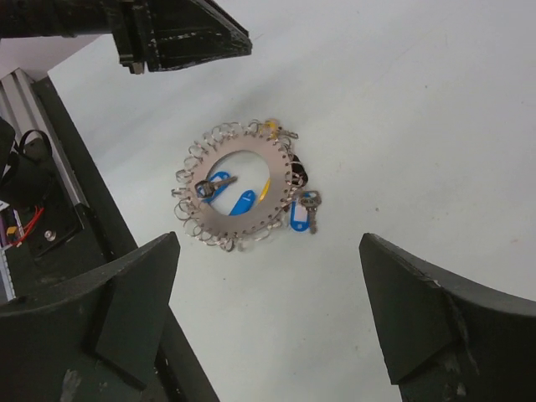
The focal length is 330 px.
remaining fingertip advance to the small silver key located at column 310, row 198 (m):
0.162
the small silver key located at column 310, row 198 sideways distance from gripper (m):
0.046 to the right
